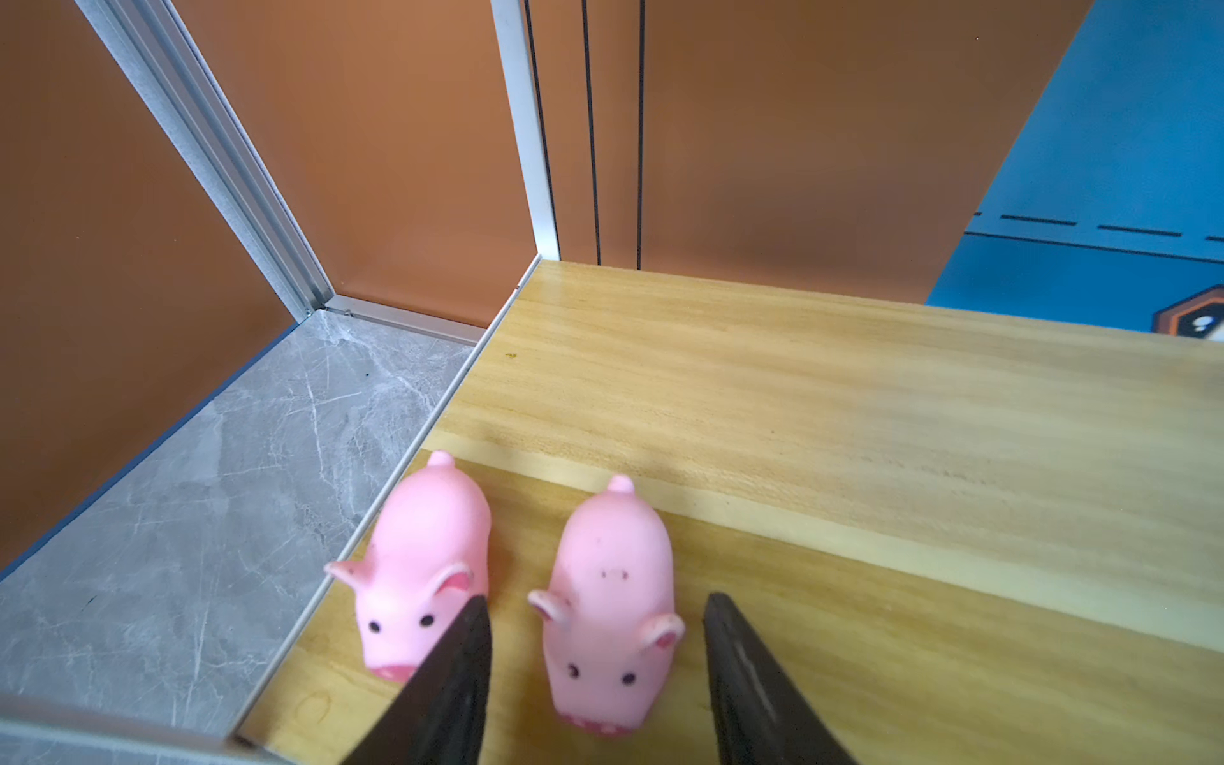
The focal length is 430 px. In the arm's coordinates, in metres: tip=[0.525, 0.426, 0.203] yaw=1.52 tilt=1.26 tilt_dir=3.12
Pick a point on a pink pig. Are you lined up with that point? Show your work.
Pink pig: at (422, 569)
Spot straight below the gripper: (592, 614)
Offset right in the image: about -0.040 m
Offset up in the image: about 0.009 m
Image right, in the arm's axes = (cos(yaw), sin(yaw)) = (cos(1.52), sin(1.52)) = (0.051, 0.999)
Image up, in the arm's axes = (-sin(yaw), cos(yaw)) = (-0.999, 0.051)
Move = offset right * image right + offset up * image up = -0.040 * (0.051, 0.999) + 0.009 * (-0.999, 0.051) = (-0.011, -0.040) m
New position = tip + move = (0.525, 0.426) + (-0.011, -0.040) = (0.514, 0.386) m
Length of the move = sqrt((-0.011)^2 + (-0.040)^2) = 0.041 m
Lined up (within 0.02 m)? 0.041 >= 0.02, so no
